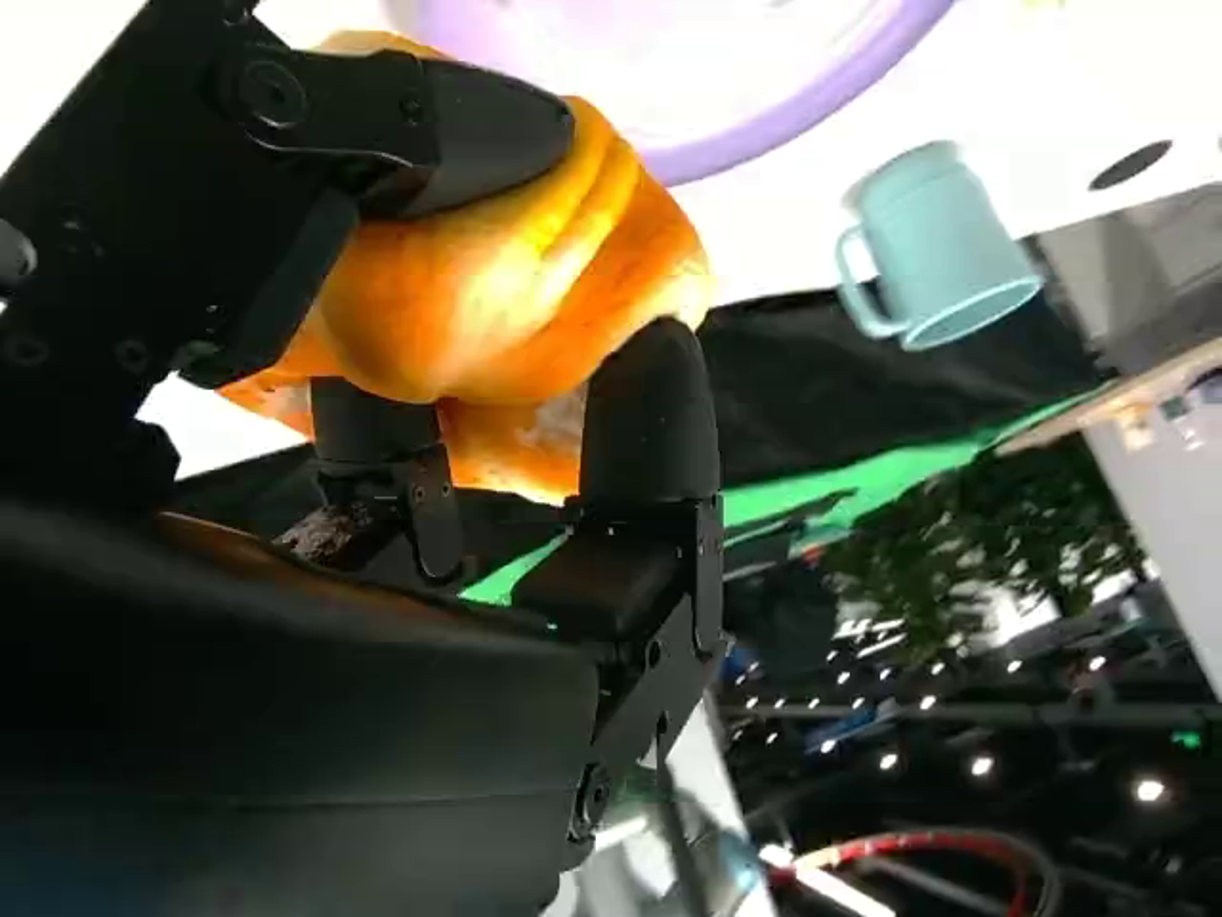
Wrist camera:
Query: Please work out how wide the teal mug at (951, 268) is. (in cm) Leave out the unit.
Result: 9.5
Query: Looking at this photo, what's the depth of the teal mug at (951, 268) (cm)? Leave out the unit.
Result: 40.6
